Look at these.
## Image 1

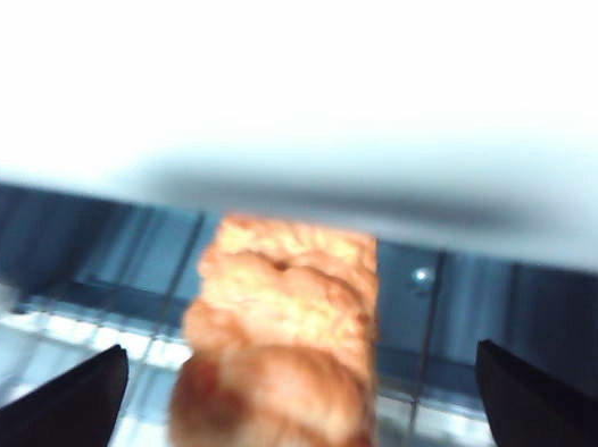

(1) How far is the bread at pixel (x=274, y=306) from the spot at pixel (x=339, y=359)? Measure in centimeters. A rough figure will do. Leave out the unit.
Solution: 2
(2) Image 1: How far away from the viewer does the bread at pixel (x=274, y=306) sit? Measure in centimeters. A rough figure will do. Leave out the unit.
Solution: 12
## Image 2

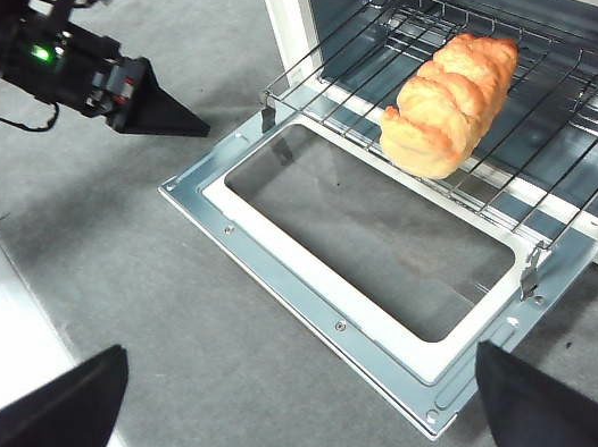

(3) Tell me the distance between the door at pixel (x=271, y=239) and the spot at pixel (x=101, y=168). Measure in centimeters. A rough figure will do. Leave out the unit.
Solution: 24
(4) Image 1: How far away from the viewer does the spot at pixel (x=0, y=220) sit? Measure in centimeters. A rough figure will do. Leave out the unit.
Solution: 22
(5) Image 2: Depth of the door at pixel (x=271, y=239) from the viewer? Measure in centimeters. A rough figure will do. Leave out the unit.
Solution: 40
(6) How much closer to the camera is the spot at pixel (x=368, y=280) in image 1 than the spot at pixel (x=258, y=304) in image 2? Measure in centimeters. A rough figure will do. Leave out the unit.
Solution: 27
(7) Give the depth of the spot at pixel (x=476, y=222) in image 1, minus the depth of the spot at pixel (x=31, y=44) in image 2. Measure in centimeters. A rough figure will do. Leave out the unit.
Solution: -28
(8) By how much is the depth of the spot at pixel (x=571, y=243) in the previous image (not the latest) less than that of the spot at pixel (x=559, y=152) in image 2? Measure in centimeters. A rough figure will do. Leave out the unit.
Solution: 30
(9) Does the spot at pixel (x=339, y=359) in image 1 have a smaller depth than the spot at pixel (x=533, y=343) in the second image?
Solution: yes
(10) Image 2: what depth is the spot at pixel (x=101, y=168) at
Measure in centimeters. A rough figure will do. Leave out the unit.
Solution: 54
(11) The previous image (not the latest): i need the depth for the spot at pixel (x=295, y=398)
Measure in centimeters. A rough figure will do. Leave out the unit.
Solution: 11
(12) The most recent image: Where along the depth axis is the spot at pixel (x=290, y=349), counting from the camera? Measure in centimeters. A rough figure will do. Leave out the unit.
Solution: 37
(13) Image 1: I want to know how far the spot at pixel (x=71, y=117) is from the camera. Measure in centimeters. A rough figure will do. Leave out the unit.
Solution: 9
